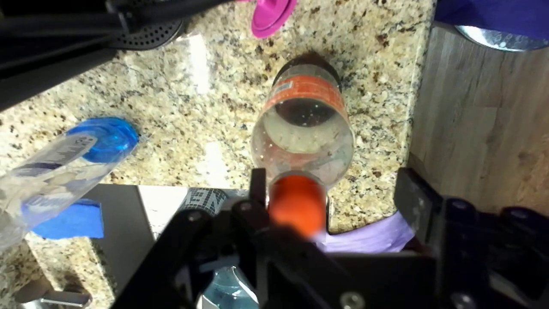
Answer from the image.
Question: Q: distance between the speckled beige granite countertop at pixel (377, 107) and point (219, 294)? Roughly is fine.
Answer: about 55 cm

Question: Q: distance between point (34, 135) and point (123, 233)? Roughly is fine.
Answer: about 26 cm

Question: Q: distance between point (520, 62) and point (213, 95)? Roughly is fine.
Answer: about 118 cm

